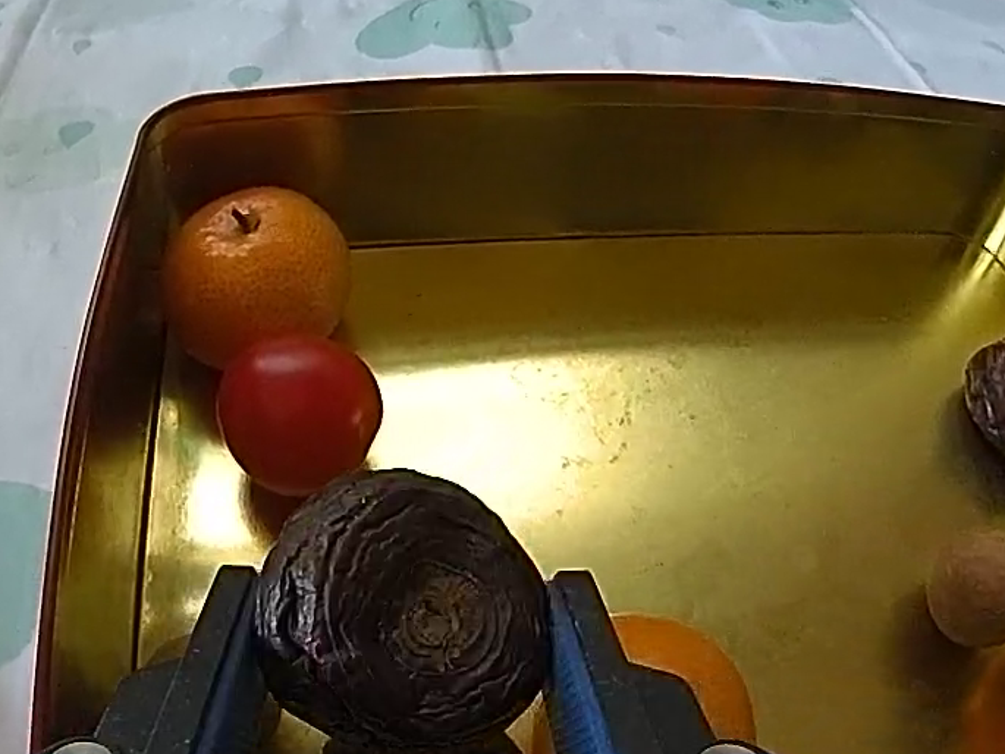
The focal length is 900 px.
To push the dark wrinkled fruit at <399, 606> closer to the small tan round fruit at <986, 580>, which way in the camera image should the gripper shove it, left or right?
right

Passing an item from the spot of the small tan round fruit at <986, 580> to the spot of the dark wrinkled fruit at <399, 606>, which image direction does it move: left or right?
left

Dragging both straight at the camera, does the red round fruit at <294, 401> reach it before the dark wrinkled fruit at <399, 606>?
no

